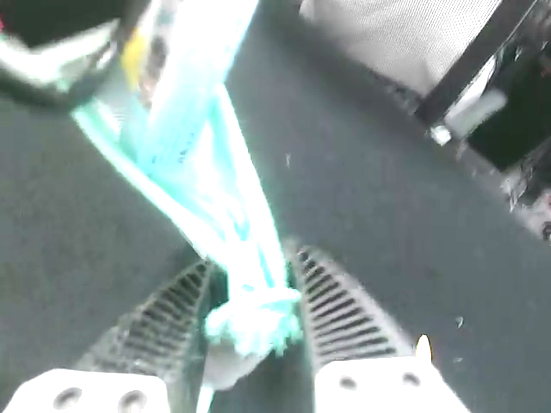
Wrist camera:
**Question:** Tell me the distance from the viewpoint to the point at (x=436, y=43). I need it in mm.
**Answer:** About 556 mm

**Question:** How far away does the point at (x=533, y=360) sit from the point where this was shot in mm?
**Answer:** About 340 mm

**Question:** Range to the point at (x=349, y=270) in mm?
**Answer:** About 343 mm

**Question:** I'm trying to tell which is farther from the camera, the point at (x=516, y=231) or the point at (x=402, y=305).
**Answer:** The point at (x=516, y=231)

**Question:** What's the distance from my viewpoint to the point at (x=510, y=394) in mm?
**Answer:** About 316 mm

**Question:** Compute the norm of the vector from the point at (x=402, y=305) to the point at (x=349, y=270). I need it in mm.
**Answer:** About 53 mm

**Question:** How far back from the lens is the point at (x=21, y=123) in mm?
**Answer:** About 346 mm

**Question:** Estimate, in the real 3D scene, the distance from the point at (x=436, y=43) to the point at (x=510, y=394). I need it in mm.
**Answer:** About 451 mm

